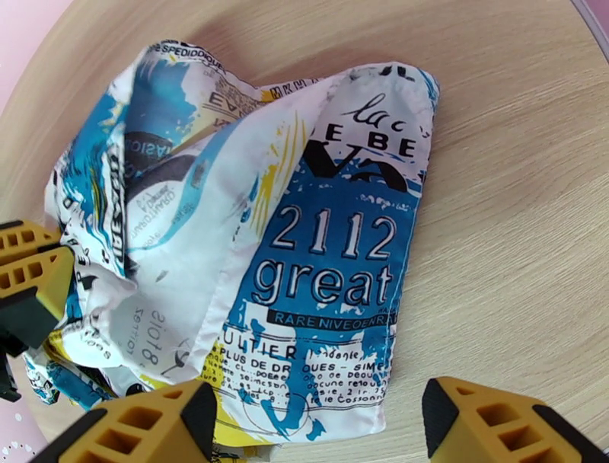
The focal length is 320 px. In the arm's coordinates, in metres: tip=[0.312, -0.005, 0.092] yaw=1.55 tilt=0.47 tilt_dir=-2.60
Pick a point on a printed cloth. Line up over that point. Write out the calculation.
Printed cloth: at (320, 251)
Spot straight below the gripper: (350, 340)
Offset right in the picture ≈ -0.013 m
Offset up in the picture ≈ 0.041 m
Picture right, in the arm's axes = (cos(yaw), sin(yaw)) = (cos(1.55), sin(1.55)) = (0.021, 1.000)
Picture up, in the arm's axes = (-sin(yaw), cos(yaw)) = (-1.000, 0.021)
Move = offset right × picture right + offset up × picture up = -0.013 × (0.021, 1.000) + 0.041 × (-1.000, 0.021) = (-0.041, -0.012) m
New position = tip + move = (0.312, -0.005) + (-0.041, -0.012) = (0.271, -0.017) m
Length of the move = √((-0.041)² + (-0.012)²) = 0.043 m
Lined up before the move (within 0.02 m)? 0.043 ≥ 0.02, so no
